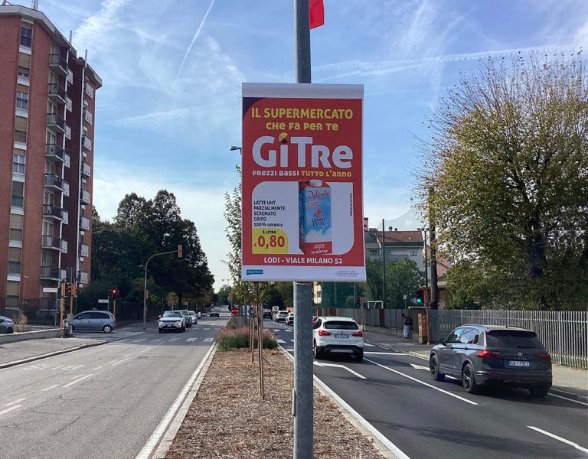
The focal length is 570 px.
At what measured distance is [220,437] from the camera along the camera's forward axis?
25.3ft

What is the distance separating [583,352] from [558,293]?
209 inches

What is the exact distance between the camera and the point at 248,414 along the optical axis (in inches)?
370

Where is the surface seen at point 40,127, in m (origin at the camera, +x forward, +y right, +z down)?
(49.91, -22.24, -8.95)

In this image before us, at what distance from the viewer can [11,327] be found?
33.5 metres

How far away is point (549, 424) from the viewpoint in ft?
33.1

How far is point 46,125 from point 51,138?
160 cm

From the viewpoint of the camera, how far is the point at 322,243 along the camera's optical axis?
15.2ft

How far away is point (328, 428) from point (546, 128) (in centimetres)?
1995

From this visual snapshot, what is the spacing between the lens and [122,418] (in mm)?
9742

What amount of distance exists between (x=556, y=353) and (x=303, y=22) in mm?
19461

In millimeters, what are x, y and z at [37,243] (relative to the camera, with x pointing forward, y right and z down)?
(48719, -21903, 1211)

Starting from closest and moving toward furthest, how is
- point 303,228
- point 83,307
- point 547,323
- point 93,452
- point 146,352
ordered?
1. point 303,228
2. point 93,452
3. point 547,323
4. point 146,352
5. point 83,307

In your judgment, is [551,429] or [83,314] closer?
[551,429]

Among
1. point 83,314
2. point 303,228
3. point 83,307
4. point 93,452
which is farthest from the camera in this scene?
point 83,307

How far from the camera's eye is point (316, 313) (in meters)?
77.3

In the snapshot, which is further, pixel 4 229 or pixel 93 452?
pixel 4 229

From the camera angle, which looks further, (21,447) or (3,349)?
(3,349)

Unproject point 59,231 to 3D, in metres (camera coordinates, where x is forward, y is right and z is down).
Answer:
(52.50, -21.63, 0.18)

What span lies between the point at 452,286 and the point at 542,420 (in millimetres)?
37031

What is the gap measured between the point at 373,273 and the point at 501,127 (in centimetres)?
4823

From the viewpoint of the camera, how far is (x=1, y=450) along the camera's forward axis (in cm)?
742

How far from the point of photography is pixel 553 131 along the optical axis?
2405 cm
